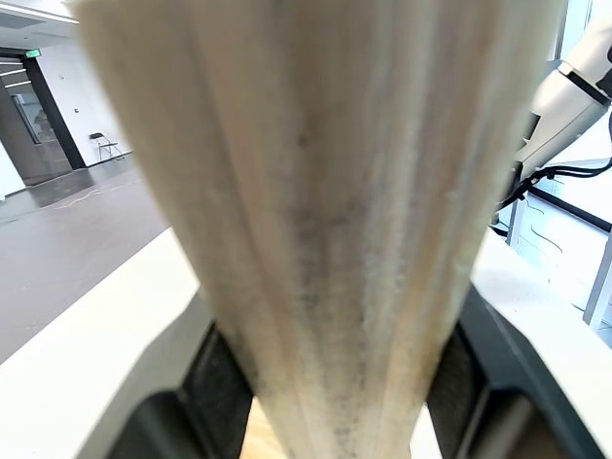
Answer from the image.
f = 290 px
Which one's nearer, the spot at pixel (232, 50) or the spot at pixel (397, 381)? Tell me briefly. The spot at pixel (232, 50) is nearer.
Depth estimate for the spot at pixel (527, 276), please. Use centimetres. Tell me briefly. Estimated at 37.7 centimetres.
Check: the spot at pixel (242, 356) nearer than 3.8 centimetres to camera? No
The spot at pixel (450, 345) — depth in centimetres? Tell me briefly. Approximately 5.8 centimetres.
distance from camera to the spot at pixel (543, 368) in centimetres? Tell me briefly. It's roughly 5.0 centimetres from the lens.
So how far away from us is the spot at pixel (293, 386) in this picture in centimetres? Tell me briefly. 6.3 centimetres or so.
